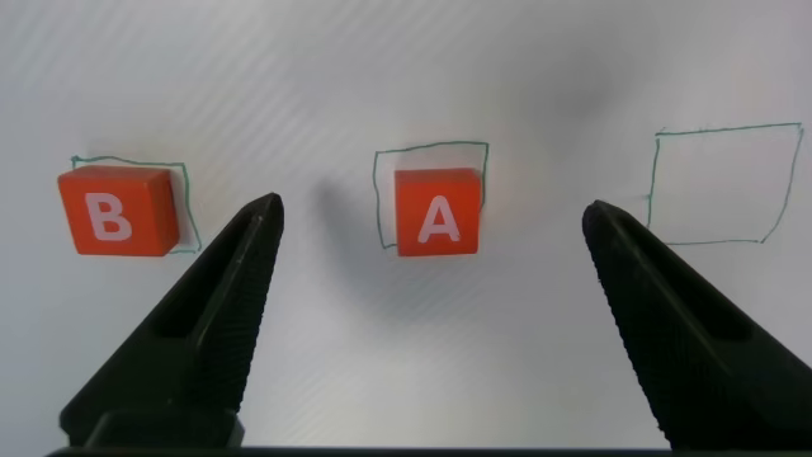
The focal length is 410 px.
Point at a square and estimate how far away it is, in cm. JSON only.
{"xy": [723, 172], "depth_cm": 16.1}
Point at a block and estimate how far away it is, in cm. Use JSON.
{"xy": [117, 197], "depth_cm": 13.7}
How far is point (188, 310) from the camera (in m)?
0.08
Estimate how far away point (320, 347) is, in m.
0.18
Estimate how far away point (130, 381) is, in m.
0.07
